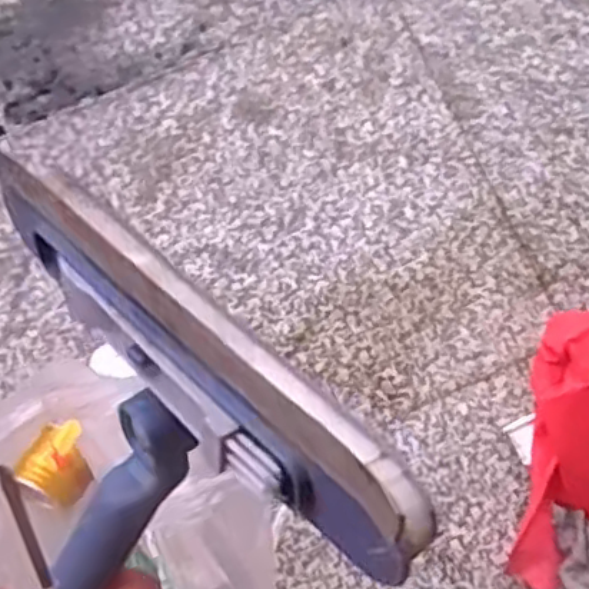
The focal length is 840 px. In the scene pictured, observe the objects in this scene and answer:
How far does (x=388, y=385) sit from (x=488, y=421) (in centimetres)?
13.9

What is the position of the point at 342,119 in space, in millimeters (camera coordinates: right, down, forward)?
(70, -253, 1198)

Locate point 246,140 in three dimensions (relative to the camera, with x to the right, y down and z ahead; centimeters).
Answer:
(-6.7, -22.0, 120.2)

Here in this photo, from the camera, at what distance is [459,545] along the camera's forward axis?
1.050 meters

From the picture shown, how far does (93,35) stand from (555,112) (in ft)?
2.333

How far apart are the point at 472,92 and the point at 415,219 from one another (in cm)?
21.7

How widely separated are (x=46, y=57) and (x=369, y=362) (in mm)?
682

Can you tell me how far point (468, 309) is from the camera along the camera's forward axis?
1.119 meters

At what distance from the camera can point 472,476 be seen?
1067 mm

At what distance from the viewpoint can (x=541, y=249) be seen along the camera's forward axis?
1.129 metres

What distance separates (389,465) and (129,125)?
104.3 cm

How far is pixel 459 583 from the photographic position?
3.412 ft

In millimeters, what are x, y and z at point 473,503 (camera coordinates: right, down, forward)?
(229, 266, 1060)

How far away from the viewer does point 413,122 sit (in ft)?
3.912

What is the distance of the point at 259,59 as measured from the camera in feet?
4.033

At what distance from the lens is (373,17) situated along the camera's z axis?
48.94 inches

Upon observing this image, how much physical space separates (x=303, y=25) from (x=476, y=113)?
296 millimetres

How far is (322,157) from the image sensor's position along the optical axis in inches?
46.71
